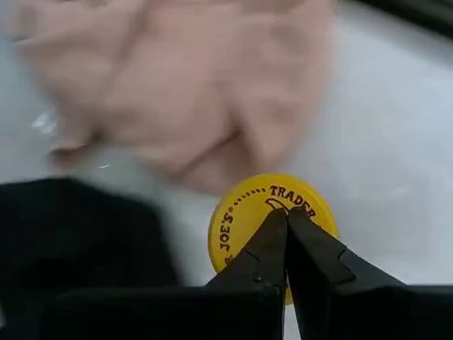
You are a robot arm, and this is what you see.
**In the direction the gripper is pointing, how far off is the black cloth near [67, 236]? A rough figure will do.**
2 inches.

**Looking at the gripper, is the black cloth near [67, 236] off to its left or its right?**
Left.

